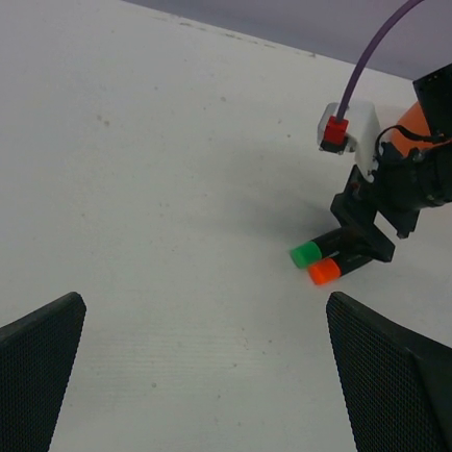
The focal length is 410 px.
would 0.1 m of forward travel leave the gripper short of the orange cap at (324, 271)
Yes
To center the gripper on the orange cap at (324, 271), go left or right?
right
